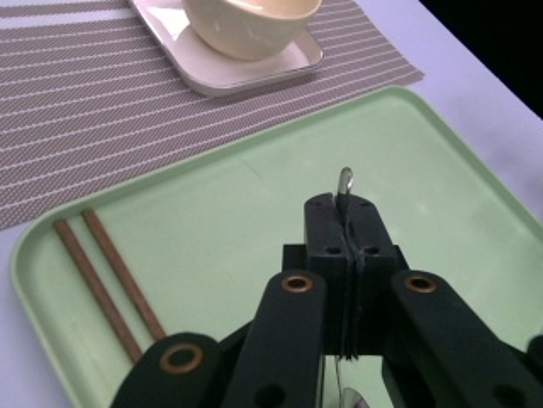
The point at x=459, y=123 is how far from the camera?
40.2 centimetres
Along the viewing direction, how far away is the point at x=428, y=121?
38.0 centimetres
Is it the point at x=41, y=335 or the point at x=48, y=169 that's farther from the camera?
The point at x=48, y=169
whether the point at x=121, y=128 is farther from the viewer than the point at x=11, y=255
Yep
Determine the distance from the point at x=121, y=128 to the point at x=11, y=255.
10.9 centimetres
